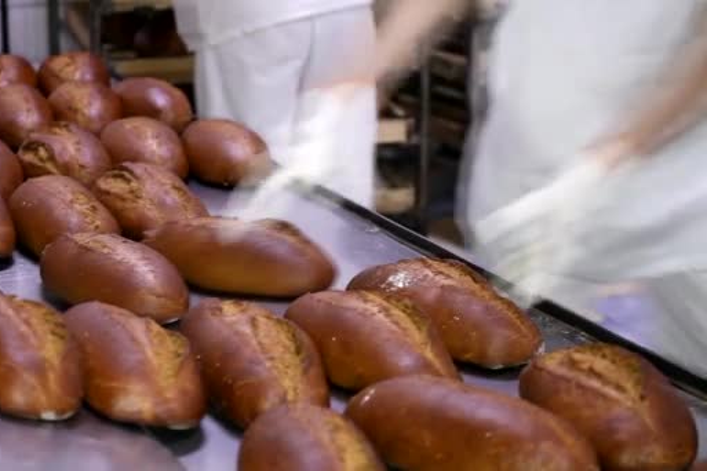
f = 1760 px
[request] What's the z-distance of the golden brown bread loaf near (459, 309) from the camera?
[reply] The distance from the camera to the golden brown bread loaf near (459, 309) comes out to 2.19 m.
